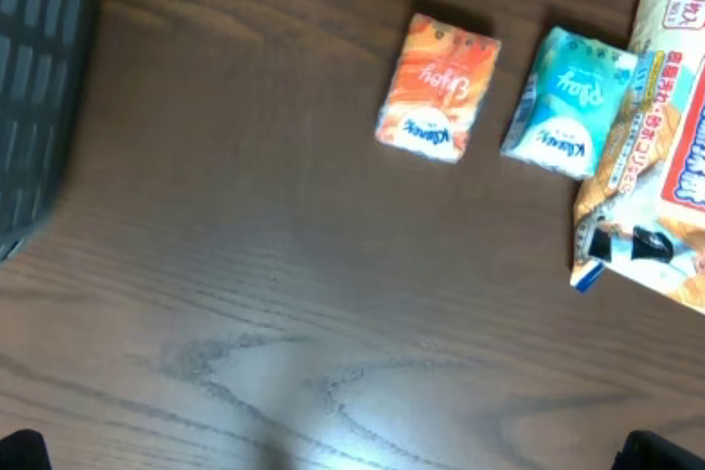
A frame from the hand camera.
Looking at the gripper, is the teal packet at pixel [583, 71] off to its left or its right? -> right
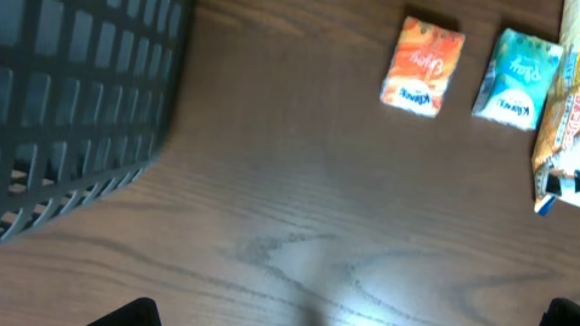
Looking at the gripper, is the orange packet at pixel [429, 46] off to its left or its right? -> right
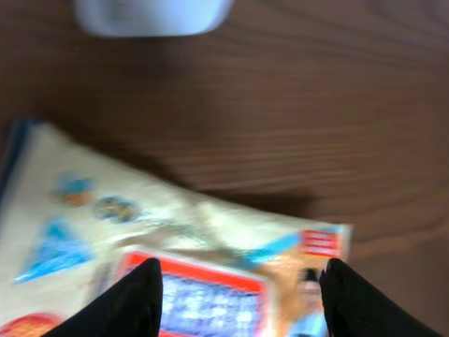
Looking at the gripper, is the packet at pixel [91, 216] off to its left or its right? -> left
